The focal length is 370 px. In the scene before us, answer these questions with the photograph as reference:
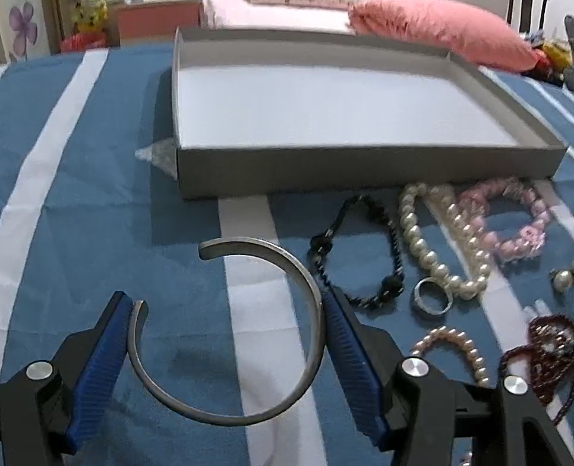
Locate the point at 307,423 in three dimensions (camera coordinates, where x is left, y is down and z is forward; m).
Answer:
(-0.010, 0.073, 0.128)

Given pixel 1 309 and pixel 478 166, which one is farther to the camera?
pixel 478 166

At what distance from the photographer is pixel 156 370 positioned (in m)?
0.132

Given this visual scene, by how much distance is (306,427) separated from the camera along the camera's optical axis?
12.7cm

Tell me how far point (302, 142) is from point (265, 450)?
194 millimetres

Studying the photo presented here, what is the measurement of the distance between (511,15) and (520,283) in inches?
109.72

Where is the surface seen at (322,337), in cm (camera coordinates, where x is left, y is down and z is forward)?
(-1.2, 3.5, 11.9)

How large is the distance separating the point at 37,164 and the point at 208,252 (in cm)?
15.7

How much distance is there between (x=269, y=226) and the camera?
193mm

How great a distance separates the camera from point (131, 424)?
11.5cm

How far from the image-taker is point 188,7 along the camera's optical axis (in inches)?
62.15

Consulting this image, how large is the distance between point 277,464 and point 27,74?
1.344ft

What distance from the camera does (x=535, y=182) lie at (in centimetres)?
26.7

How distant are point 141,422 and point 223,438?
0.102 feet

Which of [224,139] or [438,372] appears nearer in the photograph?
[438,372]

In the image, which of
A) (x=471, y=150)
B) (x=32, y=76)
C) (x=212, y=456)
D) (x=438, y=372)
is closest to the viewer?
(x=438, y=372)

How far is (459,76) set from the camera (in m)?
0.379

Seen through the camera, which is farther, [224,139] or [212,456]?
[224,139]

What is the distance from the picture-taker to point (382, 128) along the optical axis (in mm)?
279

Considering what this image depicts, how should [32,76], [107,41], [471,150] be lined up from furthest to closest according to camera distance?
1. [107,41]
2. [32,76]
3. [471,150]

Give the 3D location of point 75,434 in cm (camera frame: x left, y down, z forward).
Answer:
(4.1, 4.3, 5.8)

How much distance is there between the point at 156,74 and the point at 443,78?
326 millimetres

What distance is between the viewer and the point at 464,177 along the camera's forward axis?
23.8 cm
